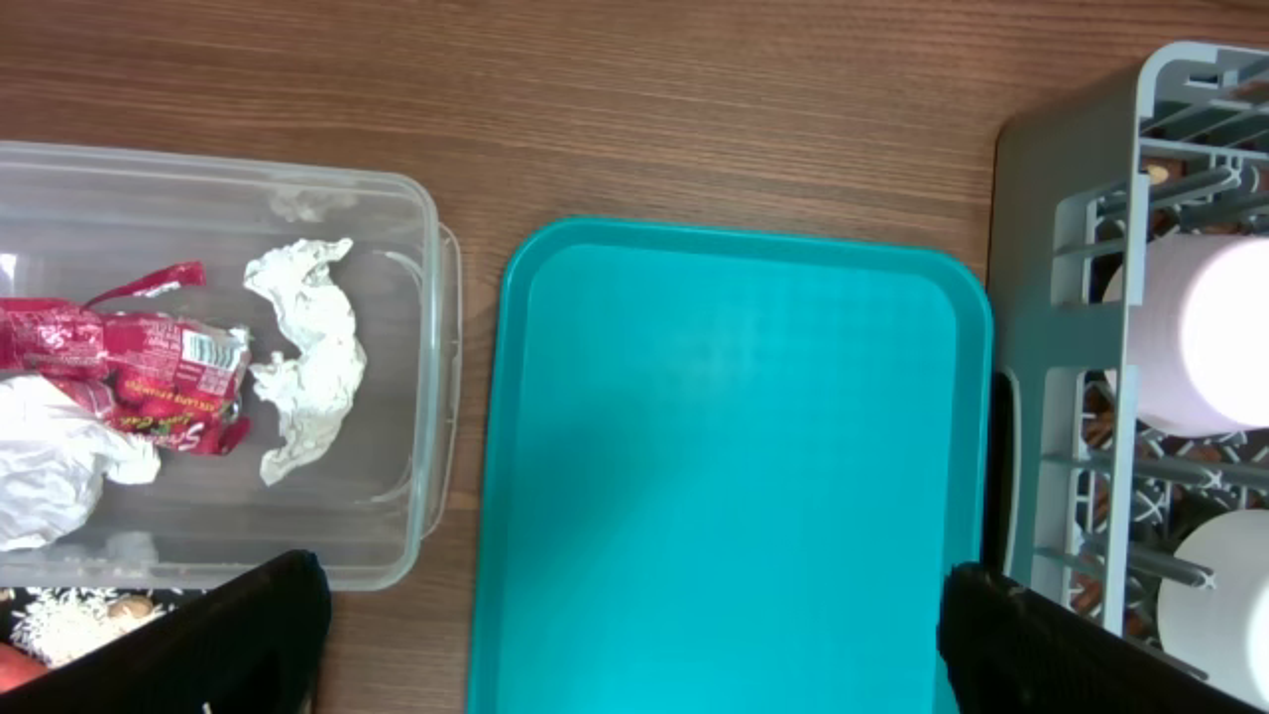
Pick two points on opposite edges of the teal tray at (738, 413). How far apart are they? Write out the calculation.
Actual size: about 30.5 cm
Opposite edges: (486, 462), (980, 499)
Size in the image = sqrt((980 - 486)^2 + (499 - 462)^2) = 495 px
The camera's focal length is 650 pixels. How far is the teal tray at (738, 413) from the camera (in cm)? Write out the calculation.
Depth = focal length * actual size / size in the image = 650 * 30.5 / 495 = 40.1 cm
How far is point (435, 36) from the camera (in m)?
0.393
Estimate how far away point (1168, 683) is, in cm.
6.0
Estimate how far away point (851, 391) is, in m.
0.407
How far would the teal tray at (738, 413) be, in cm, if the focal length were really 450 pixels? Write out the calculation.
Depth = focal length * actual size / size in the image = 450 * 30.5 / 495 = 27.7 cm
